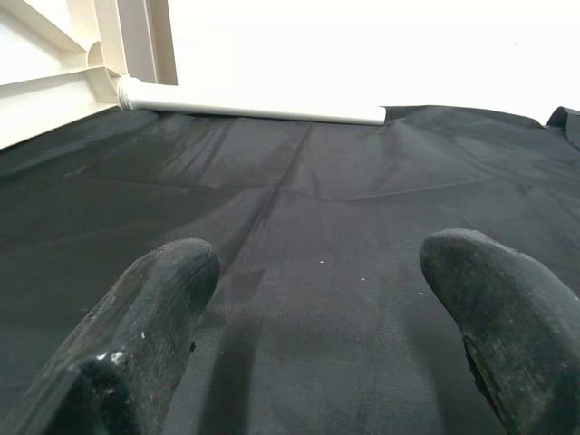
1. What's the camera depth reading for the surface at [162, 124]? A rough figure will do. Say it as you would aloud.
Four hundred seventy-one millimetres.
2. Find the difference in distance from the camera, the surface at [22, 110] versus the surface at [346, 288]. A rough figure will do. Say it as you would aloud.
One hundred ninety-one millimetres.
3. Could you estimate how far the surface at [227, 295] is from the camera? A rough figure will do. Say it as you would aloud.
One hundred seventy millimetres.
